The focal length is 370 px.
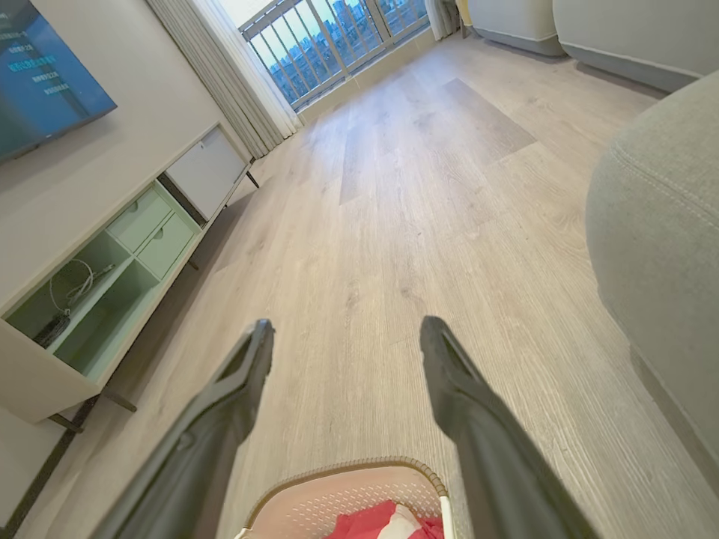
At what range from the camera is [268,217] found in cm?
210.0

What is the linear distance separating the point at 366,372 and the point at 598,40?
1.181 m

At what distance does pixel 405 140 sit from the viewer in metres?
1.858

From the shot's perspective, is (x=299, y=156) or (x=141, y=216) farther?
(x=299, y=156)

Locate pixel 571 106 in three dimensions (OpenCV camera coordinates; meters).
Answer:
(0.687, -0.527, 1.231)

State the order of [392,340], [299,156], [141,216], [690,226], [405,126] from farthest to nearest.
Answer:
[299,156] > [405,126] > [141,216] > [392,340] > [690,226]

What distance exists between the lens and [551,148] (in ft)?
3.670

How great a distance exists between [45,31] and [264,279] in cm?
183.7

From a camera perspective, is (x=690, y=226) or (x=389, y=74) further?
(x=389, y=74)

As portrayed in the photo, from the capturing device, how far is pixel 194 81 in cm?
329.8

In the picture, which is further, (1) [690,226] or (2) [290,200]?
(2) [290,200]

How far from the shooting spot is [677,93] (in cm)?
39.3

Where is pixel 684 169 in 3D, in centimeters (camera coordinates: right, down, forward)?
(27.1, -8.3, 31.6)

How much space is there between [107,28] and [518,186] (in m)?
2.989

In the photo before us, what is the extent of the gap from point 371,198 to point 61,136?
4.994ft

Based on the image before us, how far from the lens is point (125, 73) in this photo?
96.63 inches

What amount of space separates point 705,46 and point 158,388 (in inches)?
68.29

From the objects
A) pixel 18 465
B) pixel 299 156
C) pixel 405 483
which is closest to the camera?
pixel 405 483

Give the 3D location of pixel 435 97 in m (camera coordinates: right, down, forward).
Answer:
(0.427, -0.963, 2.119)

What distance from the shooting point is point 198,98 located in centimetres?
324.3

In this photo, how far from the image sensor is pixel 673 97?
38.9cm

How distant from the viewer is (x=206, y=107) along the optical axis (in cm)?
330.5

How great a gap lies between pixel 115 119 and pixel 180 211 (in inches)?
36.17
